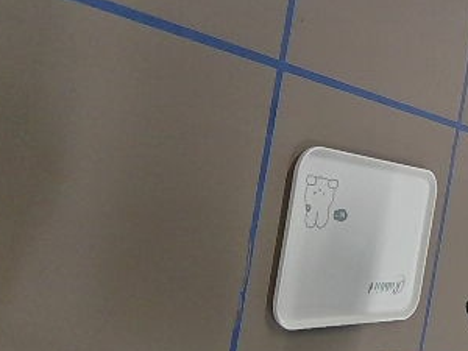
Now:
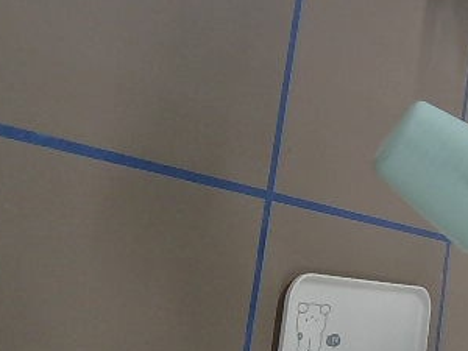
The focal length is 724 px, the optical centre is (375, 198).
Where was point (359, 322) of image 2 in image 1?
[366, 199]
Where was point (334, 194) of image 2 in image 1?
[345, 69]
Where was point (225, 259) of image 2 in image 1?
[236, 125]
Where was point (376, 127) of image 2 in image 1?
[390, 4]
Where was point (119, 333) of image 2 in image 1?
[132, 188]
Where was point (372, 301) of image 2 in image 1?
[379, 180]
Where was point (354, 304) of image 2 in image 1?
[362, 182]
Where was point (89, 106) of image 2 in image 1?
out of view
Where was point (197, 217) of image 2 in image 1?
[209, 80]
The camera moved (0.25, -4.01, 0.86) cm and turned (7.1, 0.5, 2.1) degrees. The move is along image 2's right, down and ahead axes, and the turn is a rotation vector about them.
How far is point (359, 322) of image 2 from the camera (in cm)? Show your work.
Same point in image 1: (366, 199)
Lens distortion: small
Corrected for the turn = (366, 199) rotated by (-7.1, -0.5, -2.1) degrees = (361, 290)
Shift in y = 290 - 322 = -32 px
Pixels from centre = 290 - 198 = 92 px
Depth = (focal length × move down - pixels from centre × move ahead) / shift = (724 × (-4.01) - 92 × 0.86) / (-32) = (-2903.24 - 79.12) / (-32) = -2982.36 / (-32) = 93.2 cm
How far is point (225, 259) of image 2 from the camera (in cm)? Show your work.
Same point in image 1: (236, 125)
Lens distortion: small
Corrected for the turn = (236, 125) rotated by (-7.1, -0.5, -2.1) degrees = (229, 220)
Shift in y = 220 - 259 = -39 px
Pixels from centre = 220 - 198 = 22 px
Depth = (focal length × move down - pixels from centre × move ahead) / shift = (724 × (-4.01) - 22 × 0.86) / (-39) = (-2903.24 - 18.92) / (-39) = -2922.16 / (-39) = 74.9 cm
